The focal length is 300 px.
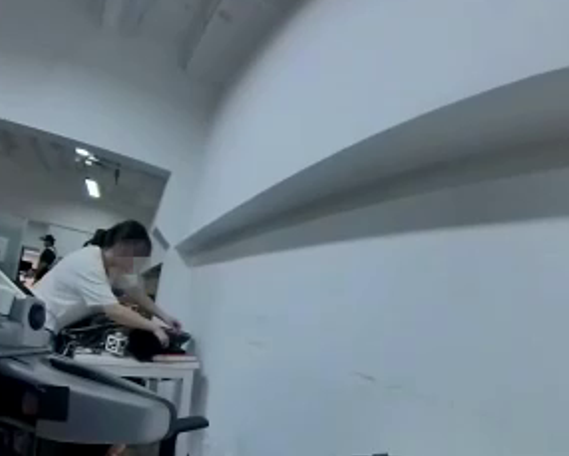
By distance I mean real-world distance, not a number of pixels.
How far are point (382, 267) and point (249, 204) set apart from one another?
0.648 m

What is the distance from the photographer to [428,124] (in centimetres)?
51.5

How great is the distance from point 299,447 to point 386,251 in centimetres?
61.2

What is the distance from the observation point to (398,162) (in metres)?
0.667

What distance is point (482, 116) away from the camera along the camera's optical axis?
1.453 ft

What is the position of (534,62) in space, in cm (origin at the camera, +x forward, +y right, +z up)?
(33.2, 32.9, 26.6)

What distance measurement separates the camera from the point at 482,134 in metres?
0.483

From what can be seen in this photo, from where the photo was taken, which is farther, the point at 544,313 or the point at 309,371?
the point at 309,371

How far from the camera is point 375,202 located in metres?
0.786

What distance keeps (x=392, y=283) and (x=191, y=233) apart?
5.029 ft

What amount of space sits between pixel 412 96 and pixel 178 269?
7.733ft

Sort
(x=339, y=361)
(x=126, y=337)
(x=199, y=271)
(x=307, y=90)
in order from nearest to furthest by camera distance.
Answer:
(x=339, y=361)
(x=307, y=90)
(x=126, y=337)
(x=199, y=271)

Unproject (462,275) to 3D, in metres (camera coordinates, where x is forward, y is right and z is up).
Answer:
(0.491, 0.326, -0.079)

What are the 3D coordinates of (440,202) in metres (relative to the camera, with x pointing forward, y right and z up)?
(0.598, 0.326, 0.068)

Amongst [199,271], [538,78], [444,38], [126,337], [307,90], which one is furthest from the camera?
[199,271]

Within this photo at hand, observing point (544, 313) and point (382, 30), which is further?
point (382, 30)

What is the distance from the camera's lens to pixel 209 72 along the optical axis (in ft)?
9.281

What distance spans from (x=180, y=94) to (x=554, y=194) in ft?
9.648

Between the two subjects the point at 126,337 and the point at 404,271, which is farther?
the point at 126,337

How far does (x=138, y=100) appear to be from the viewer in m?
2.566

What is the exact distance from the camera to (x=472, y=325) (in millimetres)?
437

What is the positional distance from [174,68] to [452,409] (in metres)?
3.185

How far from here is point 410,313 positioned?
0.564m
